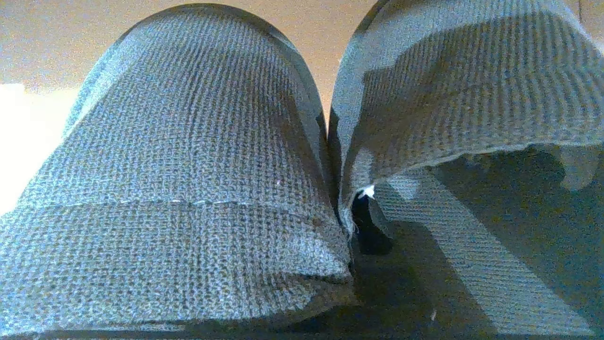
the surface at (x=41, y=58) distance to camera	10.6 inches
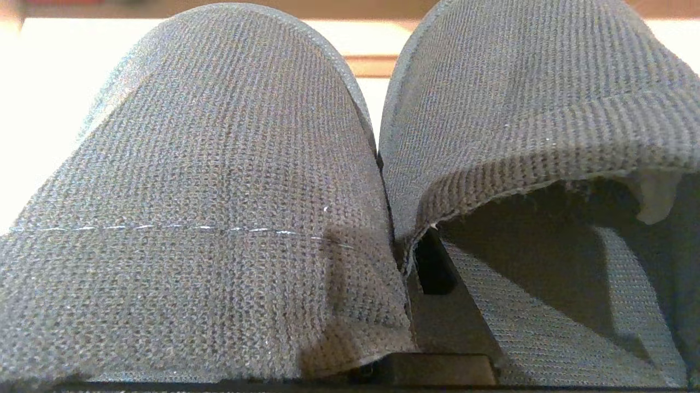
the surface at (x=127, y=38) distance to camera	24.4 inches
